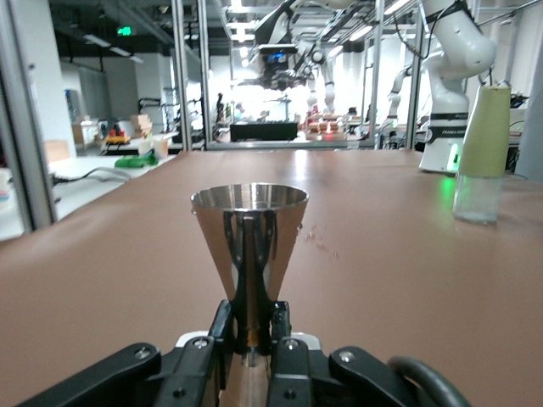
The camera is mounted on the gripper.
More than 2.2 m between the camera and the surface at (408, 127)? No
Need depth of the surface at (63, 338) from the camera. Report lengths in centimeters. 29.7 cm
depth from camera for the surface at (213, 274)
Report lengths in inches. 16.4 in
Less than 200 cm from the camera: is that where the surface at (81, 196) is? Yes
